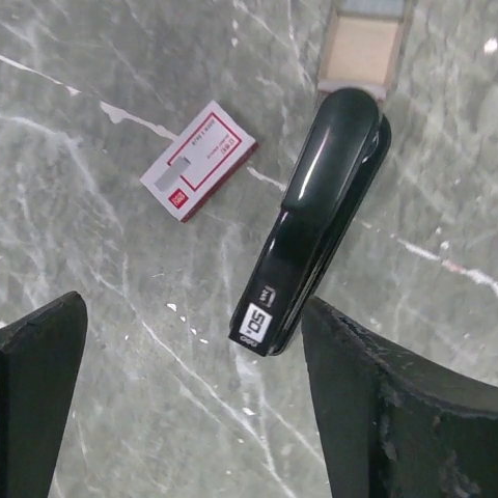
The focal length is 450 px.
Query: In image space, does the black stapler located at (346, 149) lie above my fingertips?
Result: Yes.
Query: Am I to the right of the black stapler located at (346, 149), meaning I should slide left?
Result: No.
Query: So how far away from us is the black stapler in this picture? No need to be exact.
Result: 20 centimetres.
